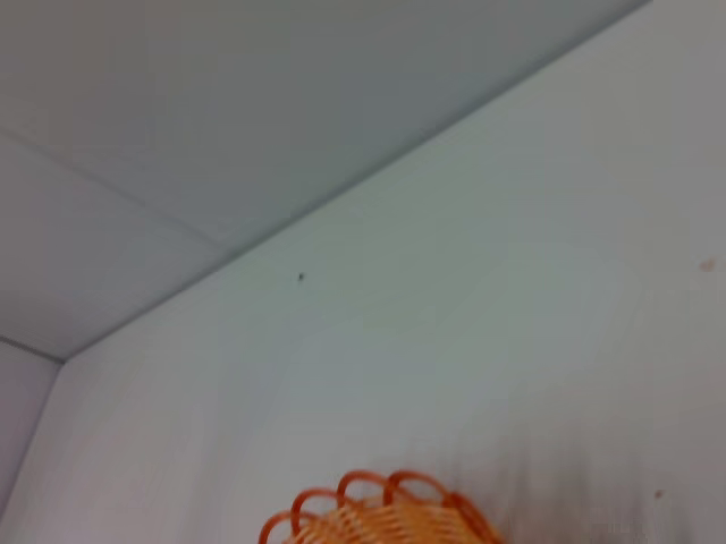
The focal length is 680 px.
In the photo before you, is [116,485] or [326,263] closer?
[326,263]

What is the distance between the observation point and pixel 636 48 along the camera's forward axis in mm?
317

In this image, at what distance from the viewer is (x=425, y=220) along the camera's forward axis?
1.266 feet

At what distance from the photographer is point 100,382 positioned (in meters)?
0.71

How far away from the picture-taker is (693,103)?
277 millimetres

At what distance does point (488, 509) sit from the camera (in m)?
0.27

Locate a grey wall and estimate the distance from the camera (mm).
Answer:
[228,113], 430 mm

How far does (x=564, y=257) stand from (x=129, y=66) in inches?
10.82

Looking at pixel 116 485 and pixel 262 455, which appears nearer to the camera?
pixel 262 455

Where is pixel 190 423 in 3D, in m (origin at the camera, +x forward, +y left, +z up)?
(0.506, 0.132, -0.110)

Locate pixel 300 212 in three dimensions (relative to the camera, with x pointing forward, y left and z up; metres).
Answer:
(0.509, 0.052, 0.046)

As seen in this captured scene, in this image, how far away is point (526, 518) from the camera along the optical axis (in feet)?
0.83

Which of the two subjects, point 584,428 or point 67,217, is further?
point 67,217

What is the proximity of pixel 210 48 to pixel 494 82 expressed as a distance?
15.9 cm

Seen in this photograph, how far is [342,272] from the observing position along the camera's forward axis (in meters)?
0.43

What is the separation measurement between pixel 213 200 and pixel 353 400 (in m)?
0.22

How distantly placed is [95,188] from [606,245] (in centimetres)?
38.5

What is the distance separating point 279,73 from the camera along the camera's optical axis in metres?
0.40
